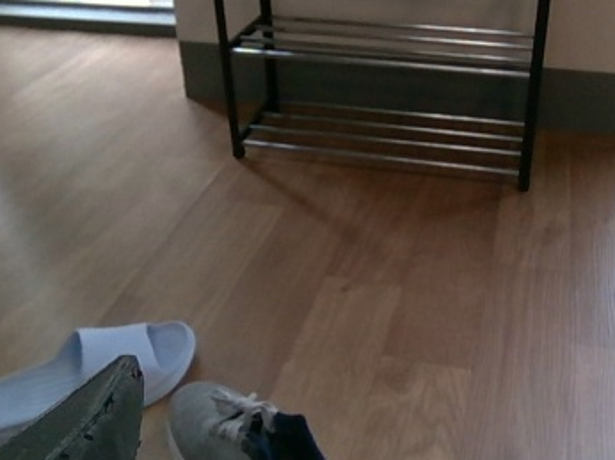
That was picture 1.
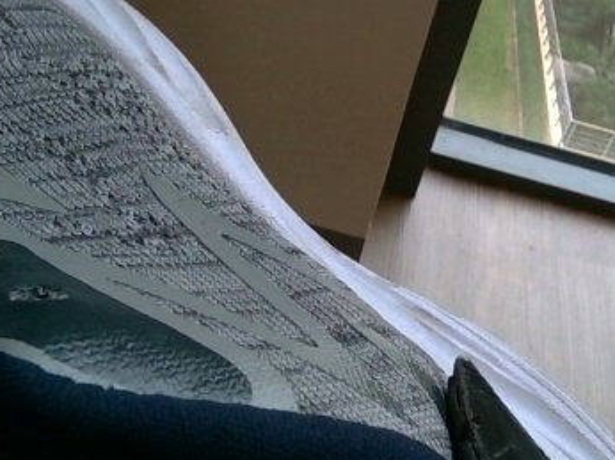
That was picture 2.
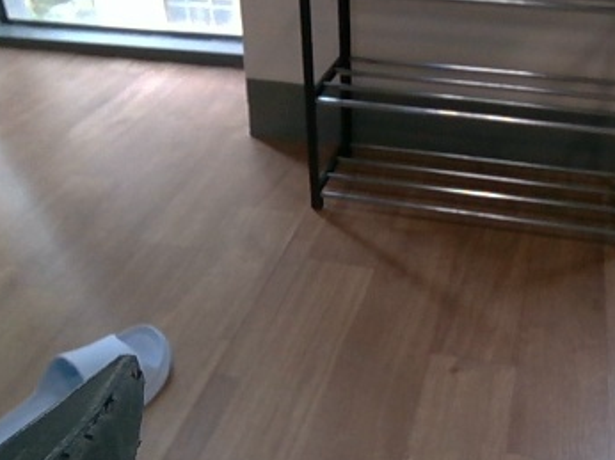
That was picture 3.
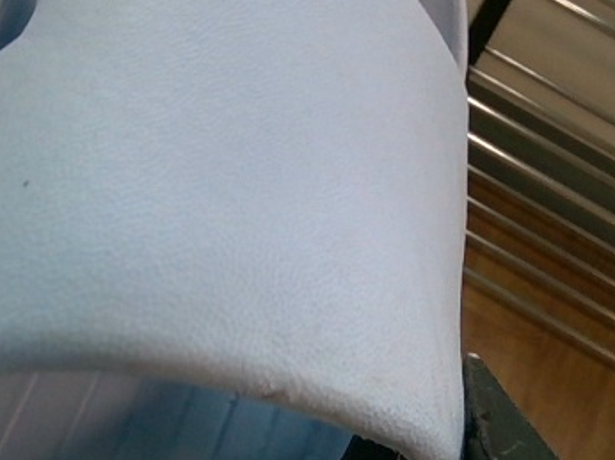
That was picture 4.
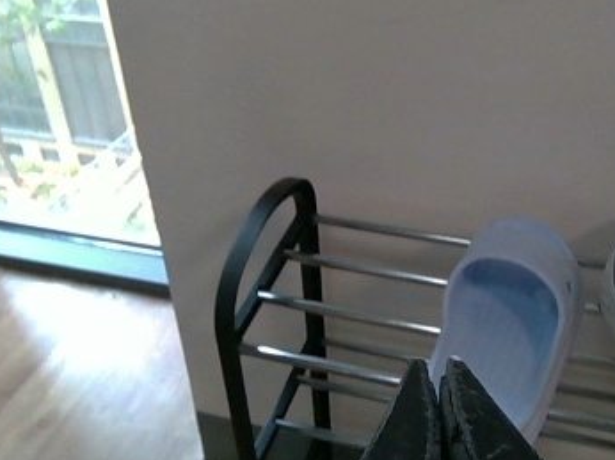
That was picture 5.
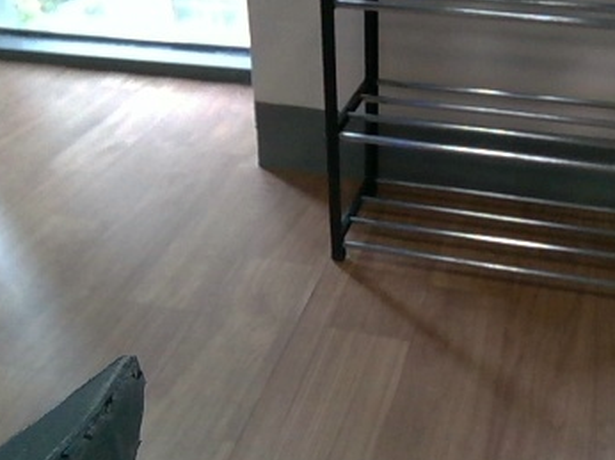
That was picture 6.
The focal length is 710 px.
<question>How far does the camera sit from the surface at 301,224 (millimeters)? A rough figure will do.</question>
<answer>1060 mm</answer>
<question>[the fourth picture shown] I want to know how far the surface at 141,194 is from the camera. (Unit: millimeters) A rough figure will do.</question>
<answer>64 mm</answer>
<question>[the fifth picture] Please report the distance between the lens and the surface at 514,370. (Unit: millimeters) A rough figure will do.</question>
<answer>476 mm</answer>
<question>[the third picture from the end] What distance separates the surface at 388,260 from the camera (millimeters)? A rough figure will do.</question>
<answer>76 mm</answer>
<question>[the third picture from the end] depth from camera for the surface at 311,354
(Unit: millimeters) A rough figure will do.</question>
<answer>65 mm</answer>
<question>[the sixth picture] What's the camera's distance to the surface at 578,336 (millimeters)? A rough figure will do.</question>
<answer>823 mm</answer>
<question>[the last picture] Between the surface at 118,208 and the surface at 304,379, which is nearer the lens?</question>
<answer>the surface at 304,379</answer>
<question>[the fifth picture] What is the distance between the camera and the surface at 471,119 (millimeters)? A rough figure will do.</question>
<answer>596 mm</answer>
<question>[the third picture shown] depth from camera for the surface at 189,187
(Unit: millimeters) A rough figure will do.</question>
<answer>1224 mm</answer>
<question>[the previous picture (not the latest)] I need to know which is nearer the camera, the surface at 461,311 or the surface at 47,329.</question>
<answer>the surface at 461,311</answer>
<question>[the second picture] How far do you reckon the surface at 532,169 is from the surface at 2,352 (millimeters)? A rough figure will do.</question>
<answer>1110 mm</answer>
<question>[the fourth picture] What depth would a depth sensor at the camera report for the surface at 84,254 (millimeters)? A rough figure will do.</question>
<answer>61 mm</answer>
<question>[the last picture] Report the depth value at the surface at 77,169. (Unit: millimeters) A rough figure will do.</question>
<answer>1235 mm</answer>
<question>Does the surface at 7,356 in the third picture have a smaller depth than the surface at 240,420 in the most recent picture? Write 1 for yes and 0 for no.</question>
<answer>0</answer>
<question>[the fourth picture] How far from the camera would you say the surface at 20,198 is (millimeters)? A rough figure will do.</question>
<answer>64 mm</answer>
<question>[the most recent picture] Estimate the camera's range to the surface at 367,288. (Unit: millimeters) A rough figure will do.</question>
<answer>925 mm</answer>
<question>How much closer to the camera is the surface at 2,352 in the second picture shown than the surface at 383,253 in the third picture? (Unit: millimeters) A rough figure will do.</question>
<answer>963 mm</answer>
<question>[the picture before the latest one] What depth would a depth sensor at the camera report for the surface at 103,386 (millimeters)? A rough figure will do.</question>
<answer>1270 mm</answer>
